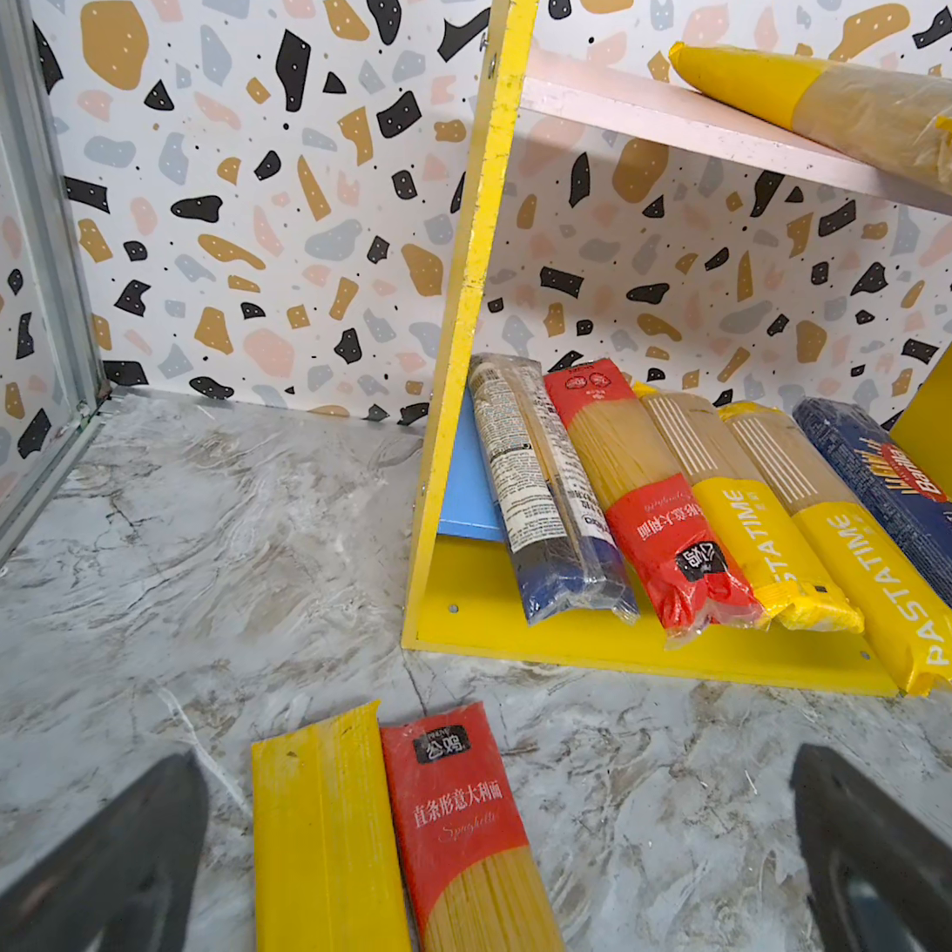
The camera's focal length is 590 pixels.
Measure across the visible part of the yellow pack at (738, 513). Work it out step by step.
True span ≈ 26.6 cm
Opposite edges: (649, 387), (822, 631)
Apparent span = √((822 − 649)² + (631 − 387)²) = 299 px
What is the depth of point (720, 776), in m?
0.474
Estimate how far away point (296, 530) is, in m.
0.574
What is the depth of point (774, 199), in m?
0.657
